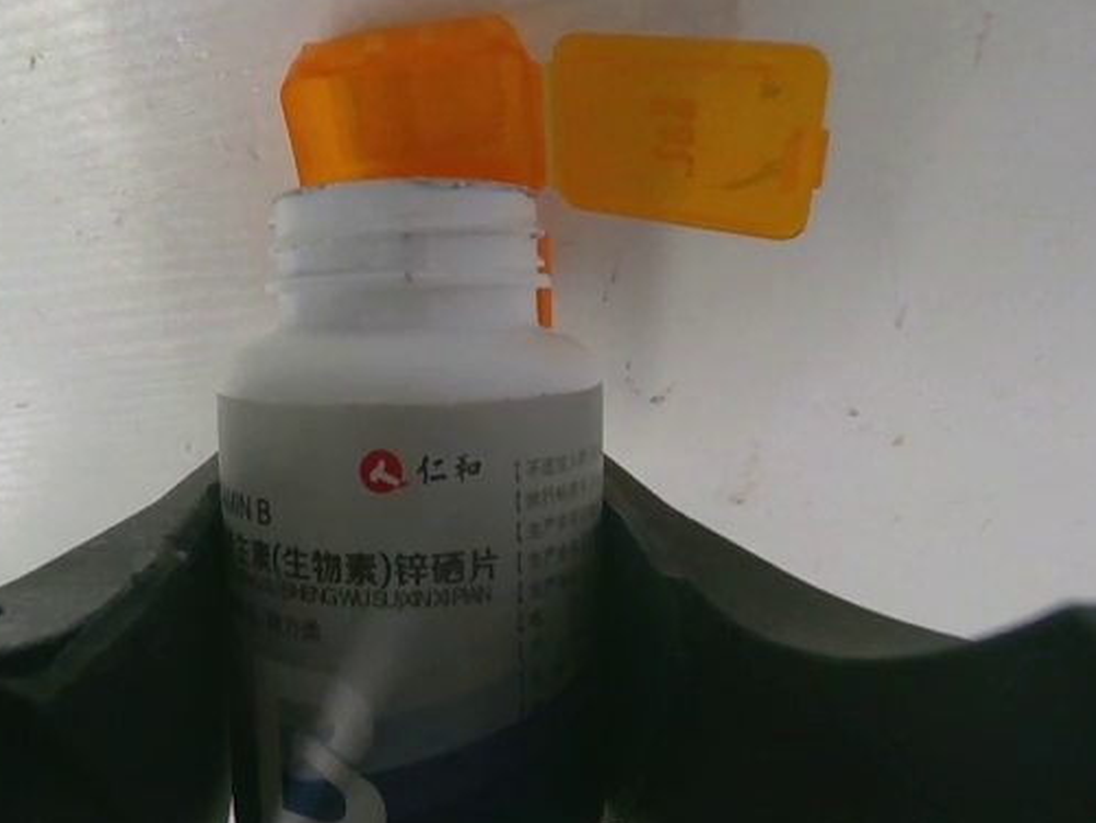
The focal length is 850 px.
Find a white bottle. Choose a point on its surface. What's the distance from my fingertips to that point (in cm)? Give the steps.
Where the fingertips would meet: at (417, 451), depth ≈ 14.9 cm
White bottle: at (410, 432), depth ≈ 9.2 cm
Forward = object depth - fingertip depth = 9.2 - 14.9 = -5.7 cm
Right of the fingertips ≈ 0.0 cm
Down from the fingertips ≈ -0.9 cm
Straight-line distance = sqrt(forward^2 + right^2 + down^2) = sqrt((-5.7)^2 + 0.0^2 + (-0.9)^2) = 5.8 cm
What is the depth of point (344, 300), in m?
0.10
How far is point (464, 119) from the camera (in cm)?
12.5
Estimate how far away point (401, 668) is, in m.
0.09
